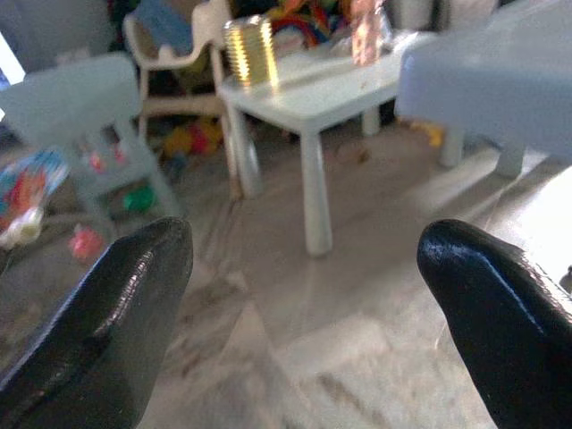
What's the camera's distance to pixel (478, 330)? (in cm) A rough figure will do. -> Roughly 8 centimetres from the viewpoint.
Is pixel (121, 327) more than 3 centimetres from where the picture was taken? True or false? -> true
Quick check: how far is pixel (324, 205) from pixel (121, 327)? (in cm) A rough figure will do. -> Close to 100 centimetres.
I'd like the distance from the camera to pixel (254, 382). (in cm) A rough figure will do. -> 87 centimetres, roughly.
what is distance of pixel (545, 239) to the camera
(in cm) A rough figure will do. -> Depth: 105 centimetres.
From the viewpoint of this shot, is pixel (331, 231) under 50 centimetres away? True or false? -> false
